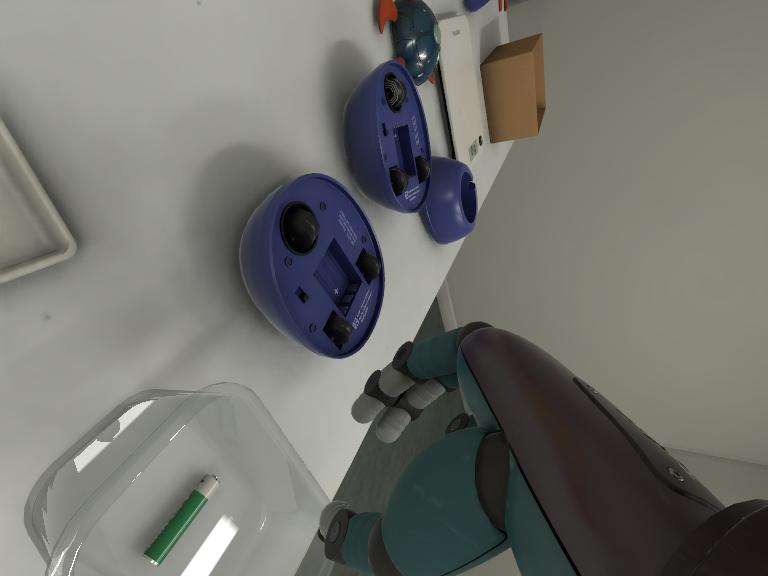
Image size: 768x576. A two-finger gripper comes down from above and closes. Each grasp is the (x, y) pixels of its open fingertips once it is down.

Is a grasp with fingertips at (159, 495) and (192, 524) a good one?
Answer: Yes

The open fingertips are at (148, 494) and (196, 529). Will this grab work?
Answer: Yes

